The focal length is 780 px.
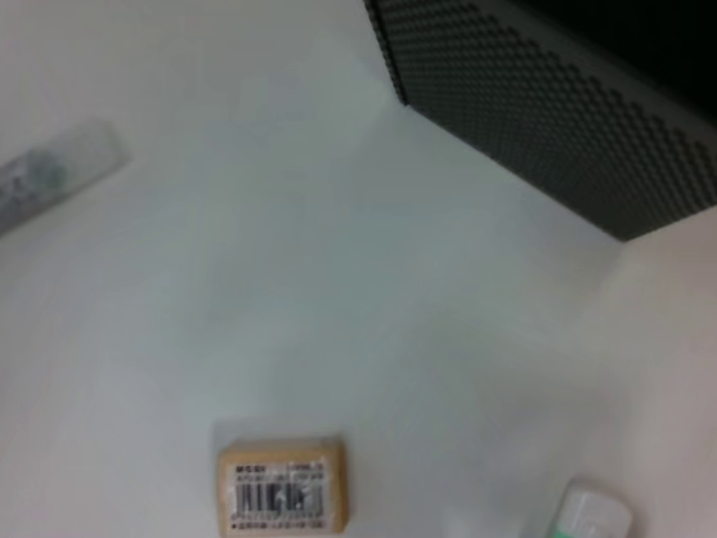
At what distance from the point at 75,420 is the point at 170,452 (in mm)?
29

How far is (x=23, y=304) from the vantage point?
0.22m

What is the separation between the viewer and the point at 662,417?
196 mm

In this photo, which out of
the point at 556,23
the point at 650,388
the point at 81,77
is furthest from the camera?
the point at 81,77

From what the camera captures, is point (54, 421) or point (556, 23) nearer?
point (556, 23)

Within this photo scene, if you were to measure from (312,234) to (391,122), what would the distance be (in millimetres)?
37

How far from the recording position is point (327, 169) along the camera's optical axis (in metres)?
0.21

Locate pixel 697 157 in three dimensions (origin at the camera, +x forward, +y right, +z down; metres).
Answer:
(0.109, 0.047, -0.015)

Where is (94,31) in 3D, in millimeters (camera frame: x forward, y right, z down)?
(224, -75, -68)

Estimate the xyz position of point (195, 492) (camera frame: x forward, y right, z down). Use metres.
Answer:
(0.211, -0.044, 0.060)

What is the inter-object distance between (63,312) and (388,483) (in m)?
0.10

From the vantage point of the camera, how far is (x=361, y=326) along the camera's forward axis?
20.8 cm

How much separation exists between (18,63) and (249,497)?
0.14 metres

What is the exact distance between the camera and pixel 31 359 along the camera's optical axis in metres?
0.22

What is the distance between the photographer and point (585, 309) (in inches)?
7.89

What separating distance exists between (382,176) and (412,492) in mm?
84

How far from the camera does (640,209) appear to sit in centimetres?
15.5

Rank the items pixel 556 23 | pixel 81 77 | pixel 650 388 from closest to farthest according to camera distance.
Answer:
pixel 556 23 → pixel 650 388 → pixel 81 77

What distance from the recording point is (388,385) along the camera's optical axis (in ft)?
0.68

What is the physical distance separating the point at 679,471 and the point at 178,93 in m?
0.17

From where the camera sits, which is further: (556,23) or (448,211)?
(448,211)

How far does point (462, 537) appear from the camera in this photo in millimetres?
201

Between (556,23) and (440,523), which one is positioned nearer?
(556,23)
